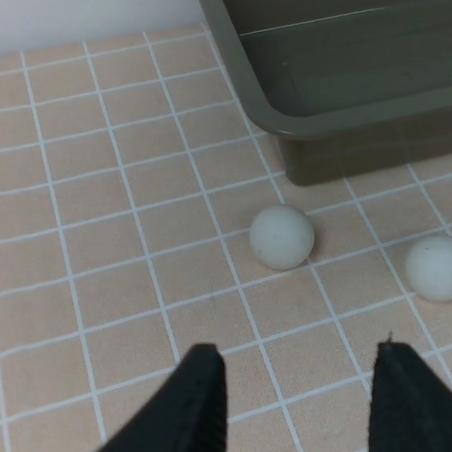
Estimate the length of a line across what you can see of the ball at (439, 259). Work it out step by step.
Real size ≈ 3.9 cm
Endpoints: (439, 234), (439, 301)
Apparent size = 301 - 234 = 67 px
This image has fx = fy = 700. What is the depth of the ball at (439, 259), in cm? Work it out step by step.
Distance = focal length · real size / apparent size = 700 · 3.9 / 67 = 40.7 cm
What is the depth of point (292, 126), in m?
0.39
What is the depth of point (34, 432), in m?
0.37
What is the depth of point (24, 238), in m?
0.45
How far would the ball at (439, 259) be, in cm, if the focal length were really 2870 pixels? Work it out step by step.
Distance = focal length · real size / apparent size = 2870 · 3.9 / 67 = 167.1 cm
